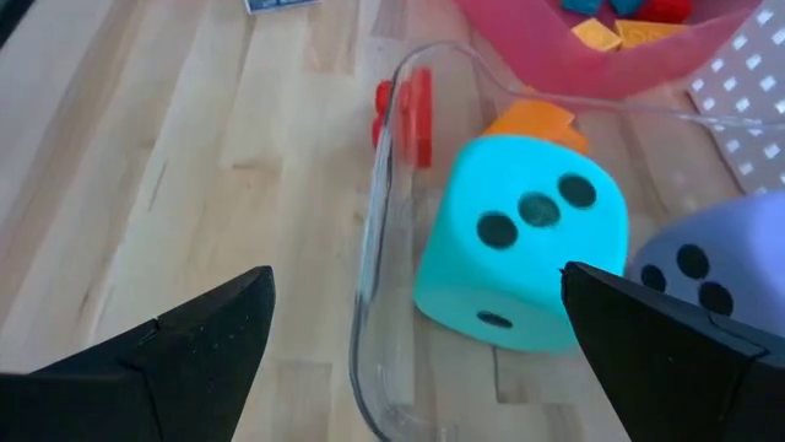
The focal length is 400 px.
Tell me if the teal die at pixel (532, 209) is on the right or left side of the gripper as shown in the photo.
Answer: right
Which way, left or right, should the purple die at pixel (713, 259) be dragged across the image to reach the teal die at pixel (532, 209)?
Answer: left
